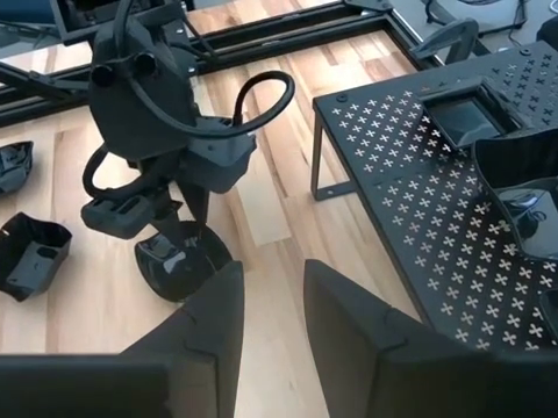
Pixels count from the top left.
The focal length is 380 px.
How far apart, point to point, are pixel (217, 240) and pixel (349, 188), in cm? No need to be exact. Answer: 16 centimeters
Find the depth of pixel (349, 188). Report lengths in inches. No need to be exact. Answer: 18 inches
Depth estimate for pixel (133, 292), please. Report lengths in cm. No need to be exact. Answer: 38 centimeters
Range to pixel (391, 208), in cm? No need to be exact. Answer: 27 centimeters
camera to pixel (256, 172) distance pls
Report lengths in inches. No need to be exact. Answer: 18 inches
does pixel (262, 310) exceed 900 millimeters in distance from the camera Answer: No
